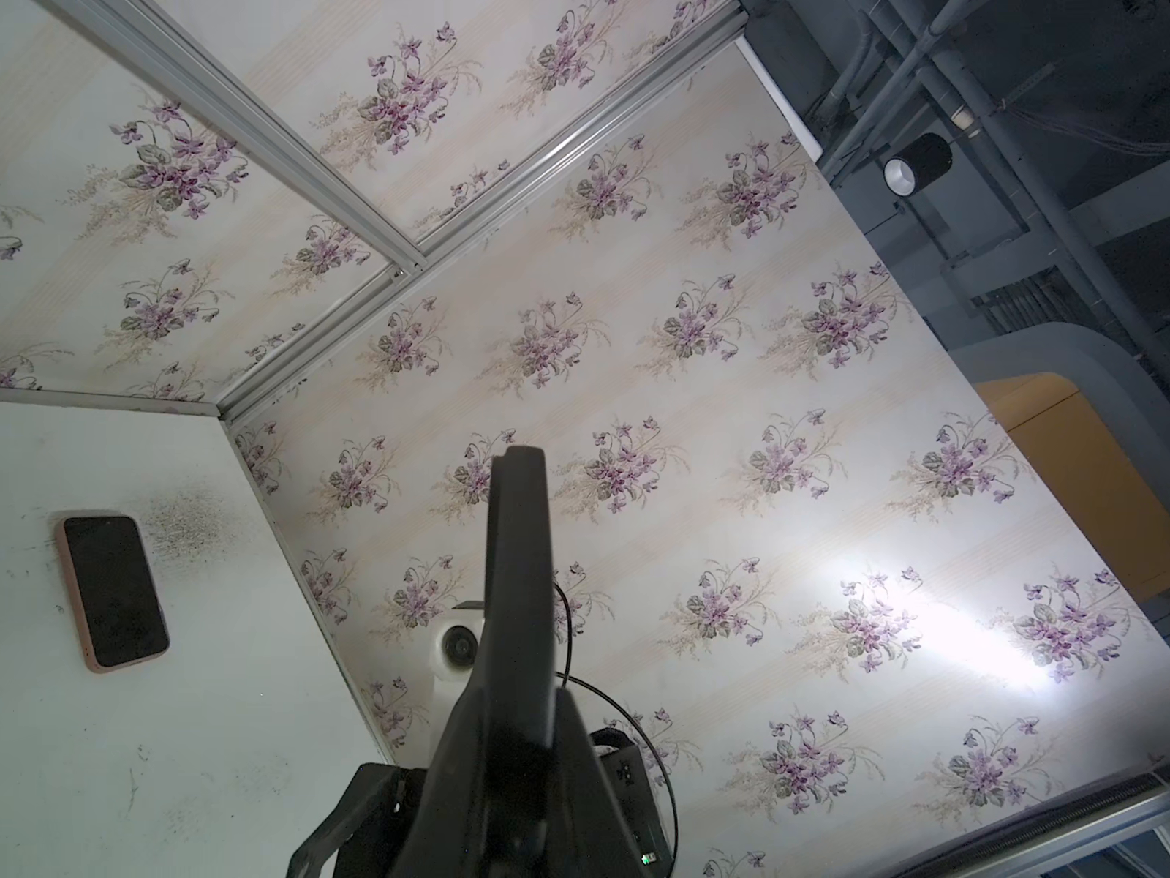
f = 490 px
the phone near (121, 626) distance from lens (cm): 48
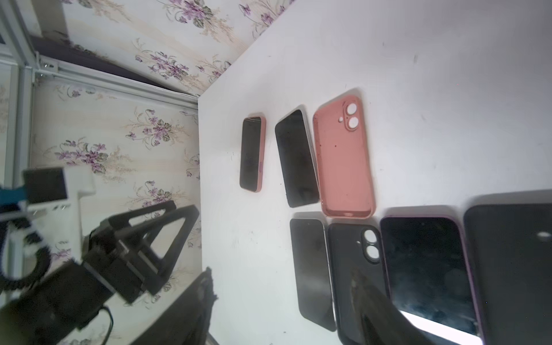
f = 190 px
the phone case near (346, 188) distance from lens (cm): 27
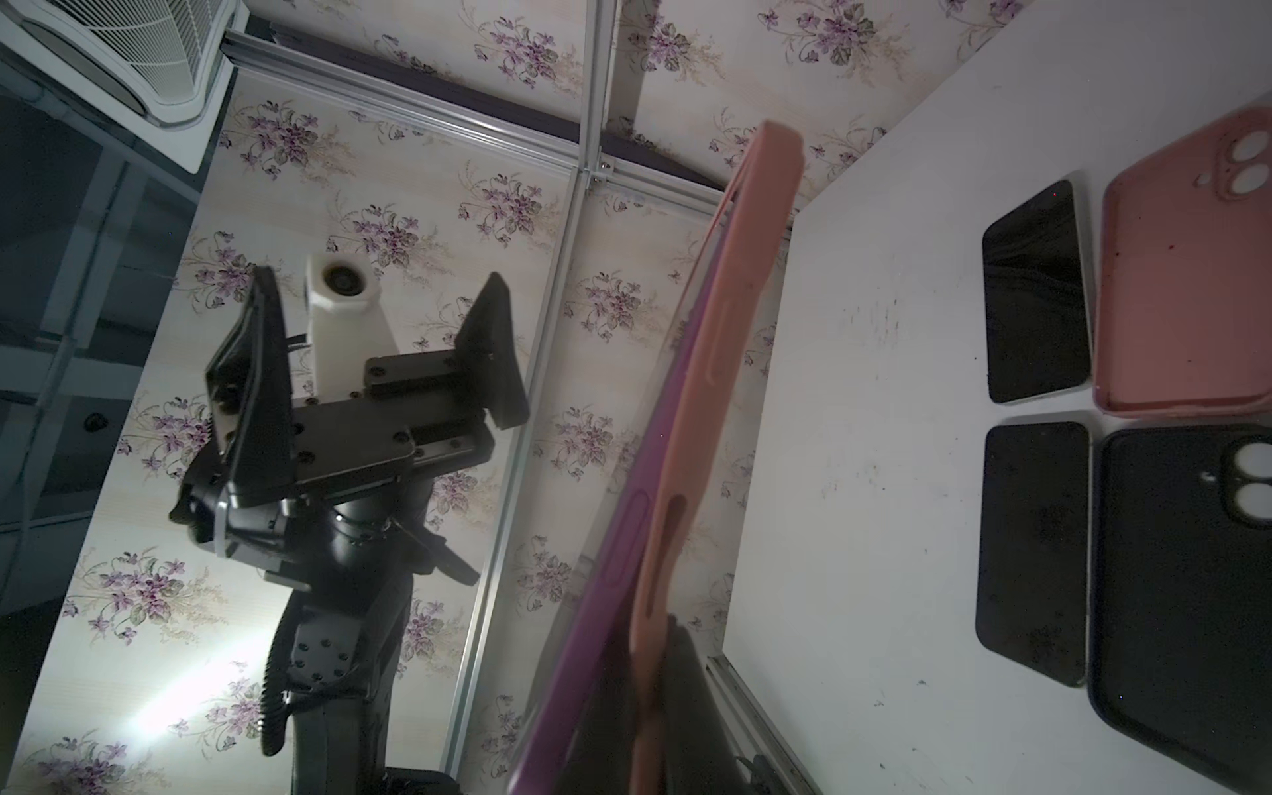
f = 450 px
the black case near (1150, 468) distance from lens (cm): 25
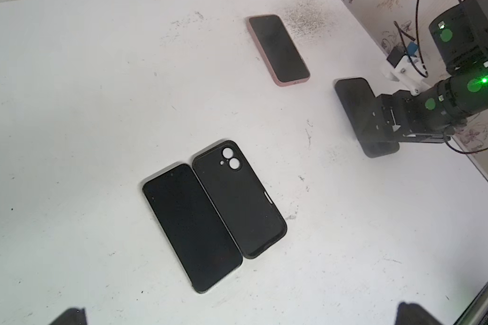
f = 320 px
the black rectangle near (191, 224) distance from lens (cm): 40
